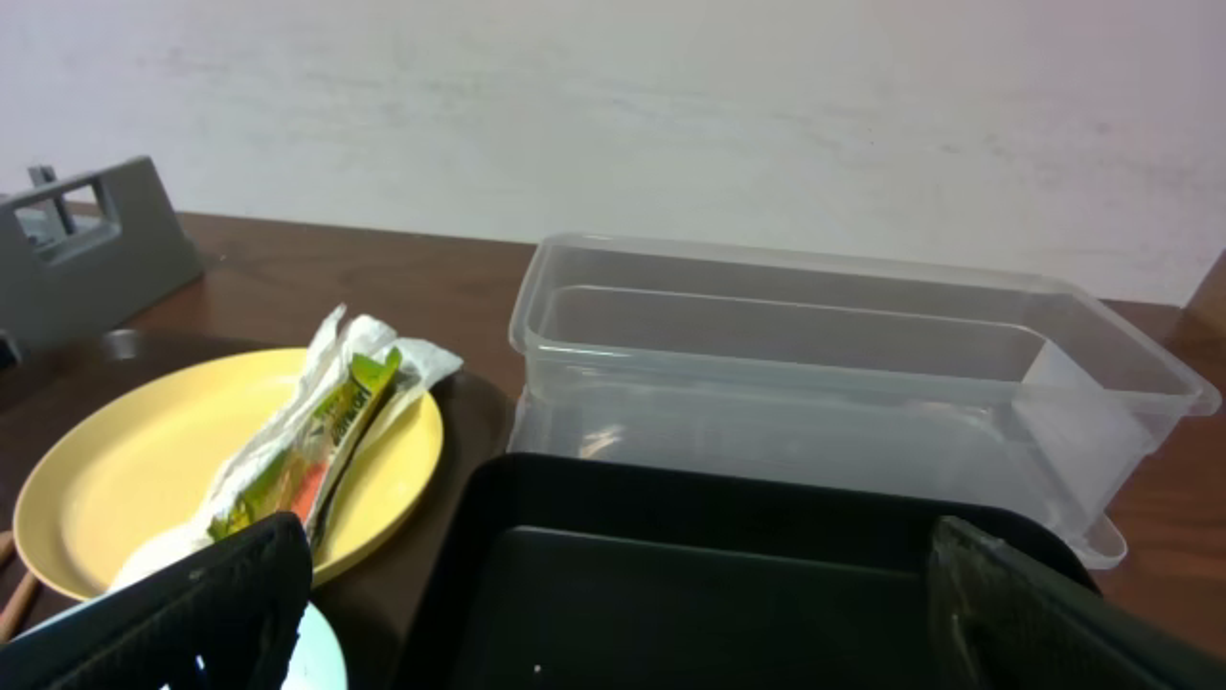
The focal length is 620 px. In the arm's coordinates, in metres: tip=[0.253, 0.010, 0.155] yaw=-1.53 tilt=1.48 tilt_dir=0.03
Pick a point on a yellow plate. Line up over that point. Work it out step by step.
Yellow plate: pixel (117, 485)
Where the gripper would land: below the image
Error right in the image ~ -0.238 m
Error up in the image ~ 0.165 m
Image right, in the arm's axes = (cos(yaw), sin(yaw)) = (cos(-1.53), sin(-1.53)) = (0.041, -0.999)
Image up, in the arm's axes = (-sin(yaw), cos(yaw)) = (0.999, 0.041)
Move = error right * image right + error up * image up = -0.238 * (0.041, -0.999) + 0.165 * (0.999, 0.041) = (0.155, 0.245) m
Goal = tip + move = (0.253, 0.010) + (0.155, 0.245) = (0.408, 0.255) m
Distance to move = sqrt(0.155**2 + 0.245**2) = 0.290 m
Lined up to begin with (within 0.02 m)? 0.290 >= 0.02, so no
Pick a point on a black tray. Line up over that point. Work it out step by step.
Black tray: pixel (627, 575)
Where the gripper would land: below the image
Error right in the image ~ 0.014 m
Error up in the image ~ 0.133 m
Image right, in the arm's axes = (cos(yaw), sin(yaw)) = (cos(-1.53), sin(-1.53)) = (0.041, -0.999)
Image up, in the arm's axes = (-sin(yaw), cos(yaw)) = (0.999, 0.041)
Move = error right * image right + error up * image up = 0.014 * (0.041, -0.999) + 0.133 * (0.999, 0.041) = (0.133, -0.009) m
Goal = tip + move = (0.253, 0.010) + (0.133, -0.009) = (0.386, 0.001) m
Distance to move = sqrt(0.133**2 + (-0.009)**2) = 0.133 m
Lined up to begin with (within 0.02 m)? 0.133 >= 0.02, so no
